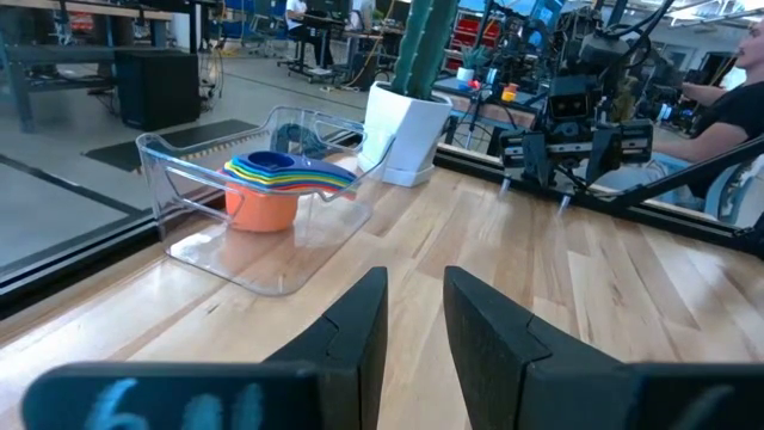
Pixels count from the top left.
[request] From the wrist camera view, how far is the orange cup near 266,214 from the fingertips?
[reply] 33.5 centimetres
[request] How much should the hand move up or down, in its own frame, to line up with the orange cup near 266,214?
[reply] down by 8.2 centimetres
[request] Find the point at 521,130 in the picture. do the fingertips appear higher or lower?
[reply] lower
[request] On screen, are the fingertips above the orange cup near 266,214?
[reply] no
